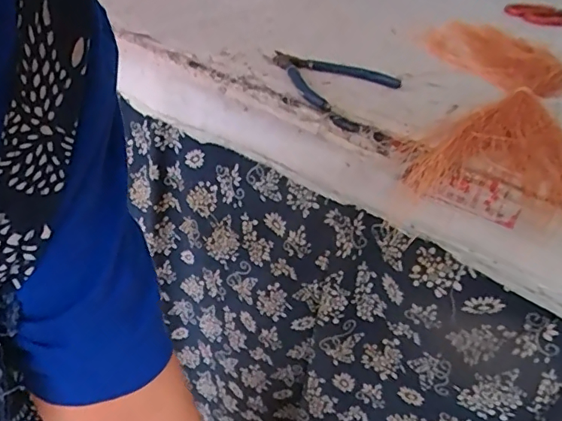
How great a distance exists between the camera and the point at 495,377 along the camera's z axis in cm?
49.7

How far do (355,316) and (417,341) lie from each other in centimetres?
7.5

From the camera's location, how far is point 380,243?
0.52 m

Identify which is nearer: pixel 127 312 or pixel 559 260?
pixel 127 312

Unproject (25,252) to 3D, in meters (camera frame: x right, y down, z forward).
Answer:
(-0.111, 0.018, 0.214)

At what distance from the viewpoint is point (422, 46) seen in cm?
71.2

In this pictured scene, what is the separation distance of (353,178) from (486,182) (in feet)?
0.40

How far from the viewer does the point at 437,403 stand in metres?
0.57

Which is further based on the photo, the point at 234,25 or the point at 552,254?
the point at 234,25

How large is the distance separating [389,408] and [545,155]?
14.14 inches

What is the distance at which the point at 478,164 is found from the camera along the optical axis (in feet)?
1.44

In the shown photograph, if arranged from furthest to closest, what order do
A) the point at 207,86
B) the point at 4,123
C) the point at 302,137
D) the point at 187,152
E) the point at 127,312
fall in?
the point at 187,152 > the point at 207,86 > the point at 302,137 > the point at 127,312 > the point at 4,123

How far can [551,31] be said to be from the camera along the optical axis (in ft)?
2.94

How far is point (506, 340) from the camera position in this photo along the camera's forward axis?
1.627 ft

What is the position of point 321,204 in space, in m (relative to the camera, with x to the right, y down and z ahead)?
(0.043, -0.006, 0.543)

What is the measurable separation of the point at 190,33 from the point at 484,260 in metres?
0.78

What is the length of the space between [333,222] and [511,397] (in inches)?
9.59

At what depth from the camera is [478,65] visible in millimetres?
649

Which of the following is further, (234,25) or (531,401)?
(234,25)

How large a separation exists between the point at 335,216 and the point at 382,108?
122 millimetres

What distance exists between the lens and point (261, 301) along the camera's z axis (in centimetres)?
66.9

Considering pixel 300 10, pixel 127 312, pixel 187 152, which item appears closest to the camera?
pixel 127 312

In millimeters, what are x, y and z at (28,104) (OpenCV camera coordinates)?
(-99, -42, 192)
